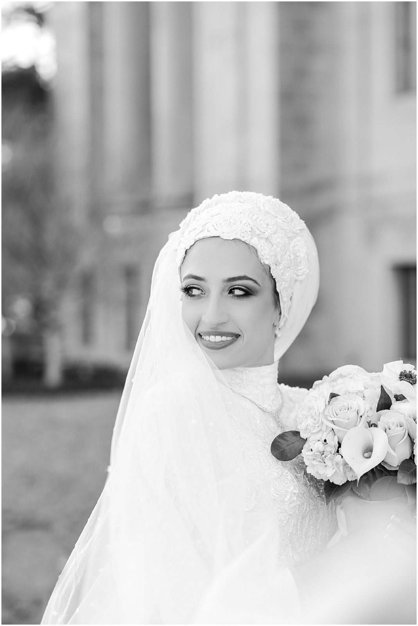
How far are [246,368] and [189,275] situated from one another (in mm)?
380

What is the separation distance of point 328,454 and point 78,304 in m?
11.9

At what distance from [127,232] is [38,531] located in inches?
305

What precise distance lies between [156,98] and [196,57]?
1.78 m

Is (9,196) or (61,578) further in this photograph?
(9,196)

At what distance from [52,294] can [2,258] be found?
4.02ft

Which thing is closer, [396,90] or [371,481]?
[371,481]

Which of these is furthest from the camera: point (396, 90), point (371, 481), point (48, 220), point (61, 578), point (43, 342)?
point (43, 342)

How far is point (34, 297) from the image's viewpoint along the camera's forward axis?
13281 mm

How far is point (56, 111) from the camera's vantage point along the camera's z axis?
14953 mm

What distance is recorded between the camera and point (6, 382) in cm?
1291

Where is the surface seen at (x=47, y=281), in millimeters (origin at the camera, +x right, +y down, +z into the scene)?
(-3133, -611, 12695)

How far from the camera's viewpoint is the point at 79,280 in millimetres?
13086

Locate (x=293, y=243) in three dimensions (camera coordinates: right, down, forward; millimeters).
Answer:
(301, -247, 2330)

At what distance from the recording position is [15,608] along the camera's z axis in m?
4.59

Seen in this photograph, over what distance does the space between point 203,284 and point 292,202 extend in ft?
28.8

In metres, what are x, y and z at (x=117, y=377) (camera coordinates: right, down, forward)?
(-1.77, 1.26, 12.70)

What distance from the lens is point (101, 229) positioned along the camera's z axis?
12.8 metres

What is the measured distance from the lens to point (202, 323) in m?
2.15

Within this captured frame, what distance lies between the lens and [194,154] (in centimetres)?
1273

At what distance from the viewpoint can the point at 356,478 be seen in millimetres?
1899

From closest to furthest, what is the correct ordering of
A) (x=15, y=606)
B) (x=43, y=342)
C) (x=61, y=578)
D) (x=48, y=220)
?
1. (x=61, y=578)
2. (x=15, y=606)
3. (x=48, y=220)
4. (x=43, y=342)
